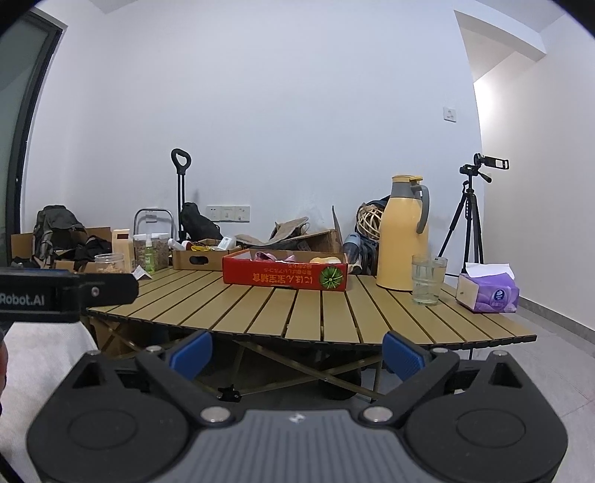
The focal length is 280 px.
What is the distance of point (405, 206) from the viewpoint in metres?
0.678

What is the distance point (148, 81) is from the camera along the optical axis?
1.343 meters

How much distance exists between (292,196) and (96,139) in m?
1.491

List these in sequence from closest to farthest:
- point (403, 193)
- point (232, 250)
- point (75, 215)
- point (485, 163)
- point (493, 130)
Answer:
point (403, 193) → point (232, 250) → point (485, 163) → point (75, 215) → point (493, 130)

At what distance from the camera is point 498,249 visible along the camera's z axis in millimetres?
2241

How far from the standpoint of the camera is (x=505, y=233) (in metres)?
2.132

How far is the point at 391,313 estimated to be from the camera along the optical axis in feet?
1.730

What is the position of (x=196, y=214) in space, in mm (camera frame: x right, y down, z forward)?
(-502, -265, 1288)

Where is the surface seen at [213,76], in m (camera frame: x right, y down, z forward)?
(-0.522, -1.176, 1.346)

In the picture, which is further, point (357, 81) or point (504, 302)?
point (357, 81)

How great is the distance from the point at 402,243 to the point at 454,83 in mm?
1464

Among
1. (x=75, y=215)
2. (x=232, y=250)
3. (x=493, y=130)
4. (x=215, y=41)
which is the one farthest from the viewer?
(x=493, y=130)

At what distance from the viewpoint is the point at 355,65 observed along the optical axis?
1.302 m

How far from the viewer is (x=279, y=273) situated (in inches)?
27.63

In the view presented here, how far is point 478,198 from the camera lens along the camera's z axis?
54.00 inches

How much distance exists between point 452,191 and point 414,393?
1646 mm

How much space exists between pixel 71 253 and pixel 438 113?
2152 mm

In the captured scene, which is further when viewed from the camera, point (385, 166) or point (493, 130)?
point (493, 130)

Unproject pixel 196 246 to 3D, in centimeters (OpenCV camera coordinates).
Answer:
(-35.7, -7.4, 92.4)

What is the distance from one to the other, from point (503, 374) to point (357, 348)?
33.6cm

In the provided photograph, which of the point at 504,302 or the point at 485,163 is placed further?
the point at 485,163

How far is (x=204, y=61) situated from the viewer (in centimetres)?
132.2

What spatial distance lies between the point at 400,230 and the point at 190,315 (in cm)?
53.9
